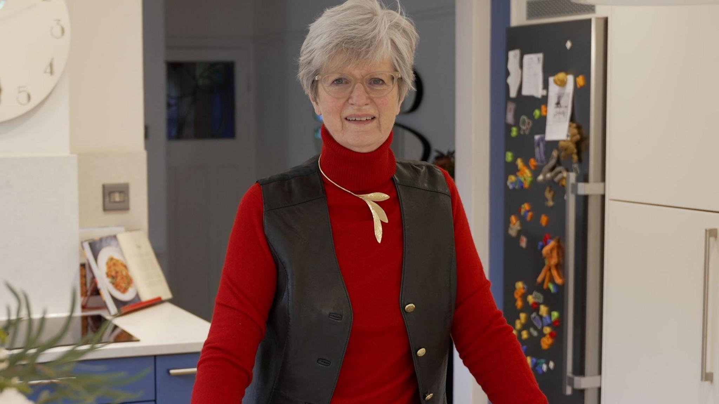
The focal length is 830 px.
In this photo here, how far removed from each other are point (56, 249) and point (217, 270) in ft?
14.4

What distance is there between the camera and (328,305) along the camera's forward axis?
1.35 meters

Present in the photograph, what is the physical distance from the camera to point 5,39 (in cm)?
243

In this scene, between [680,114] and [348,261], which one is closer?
[348,261]

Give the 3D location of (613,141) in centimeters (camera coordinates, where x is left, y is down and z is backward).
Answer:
(-90, -21, -295)

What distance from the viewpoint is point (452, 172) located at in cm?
472

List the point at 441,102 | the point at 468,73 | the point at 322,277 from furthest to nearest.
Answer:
the point at 441,102 > the point at 468,73 > the point at 322,277

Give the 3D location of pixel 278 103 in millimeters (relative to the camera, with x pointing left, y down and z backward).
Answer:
(674, -822, -6965)

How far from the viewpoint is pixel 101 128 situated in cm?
283

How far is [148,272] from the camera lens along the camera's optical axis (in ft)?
8.94

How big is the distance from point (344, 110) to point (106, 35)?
170 centimetres

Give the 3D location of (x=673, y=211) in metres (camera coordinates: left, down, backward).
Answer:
(-1.00, 0.03, -2.64)

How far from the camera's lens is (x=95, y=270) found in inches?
101

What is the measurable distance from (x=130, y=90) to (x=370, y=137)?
66.1 inches

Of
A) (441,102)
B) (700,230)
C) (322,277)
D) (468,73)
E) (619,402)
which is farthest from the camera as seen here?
(441,102)

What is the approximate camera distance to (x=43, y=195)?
8.22ft

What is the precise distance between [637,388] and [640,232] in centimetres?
54

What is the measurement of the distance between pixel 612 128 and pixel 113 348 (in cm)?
185

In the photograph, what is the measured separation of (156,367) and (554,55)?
1916 mm

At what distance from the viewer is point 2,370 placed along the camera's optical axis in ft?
1.72

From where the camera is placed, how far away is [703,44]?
2.51m

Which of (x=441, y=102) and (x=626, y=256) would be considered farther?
(x=441, y=102)
